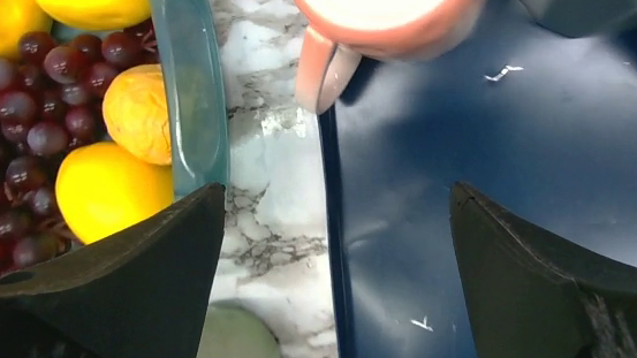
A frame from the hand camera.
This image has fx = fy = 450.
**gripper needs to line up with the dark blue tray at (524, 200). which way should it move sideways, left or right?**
right

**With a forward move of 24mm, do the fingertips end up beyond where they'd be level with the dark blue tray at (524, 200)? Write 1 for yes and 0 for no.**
0

